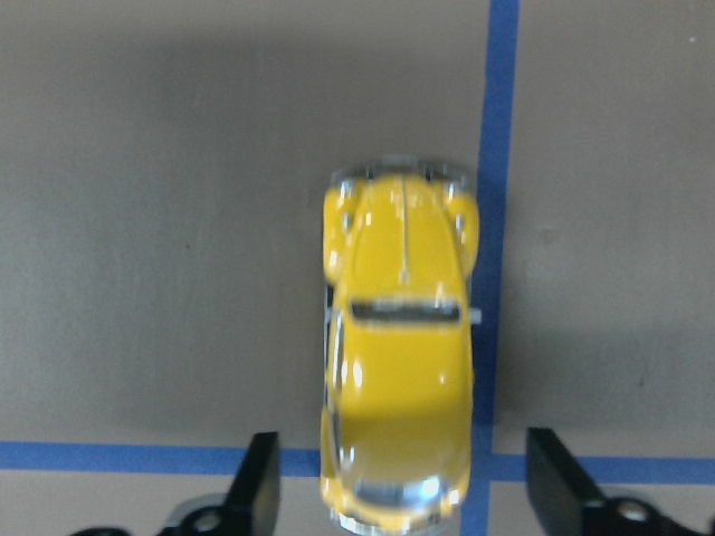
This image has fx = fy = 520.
Is the car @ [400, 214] less than 5 cm away from the gripper tips or not? Reply YES or NO.
NO

